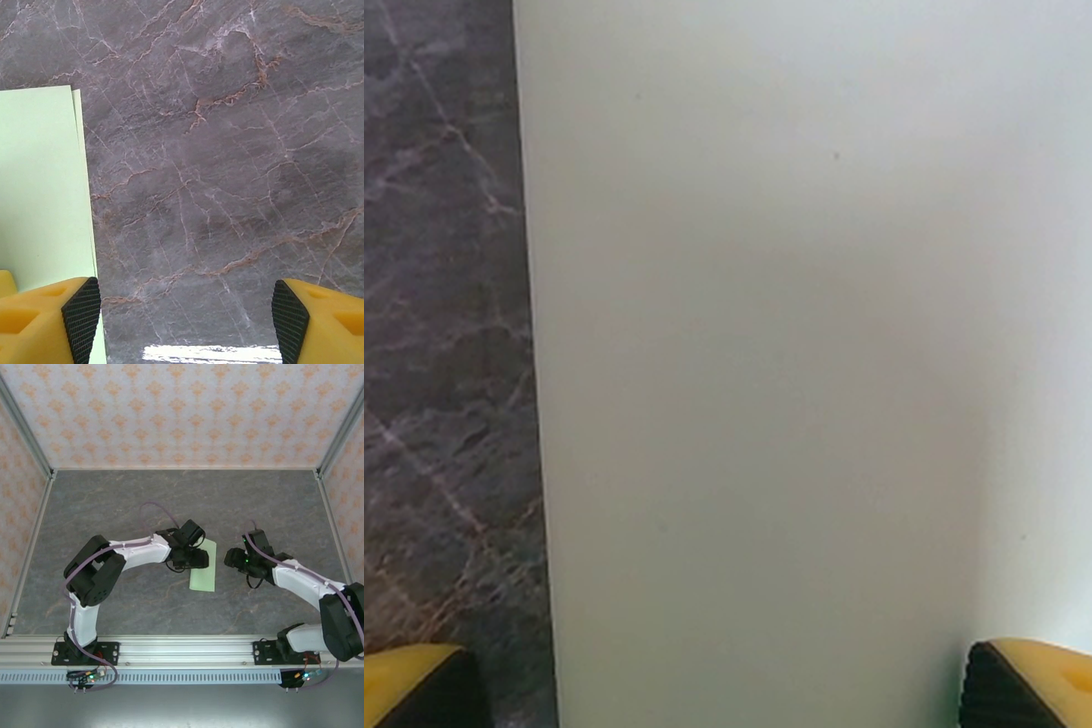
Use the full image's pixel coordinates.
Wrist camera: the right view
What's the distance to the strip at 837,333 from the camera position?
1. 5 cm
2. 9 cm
2
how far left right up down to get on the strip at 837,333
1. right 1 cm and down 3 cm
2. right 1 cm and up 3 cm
2
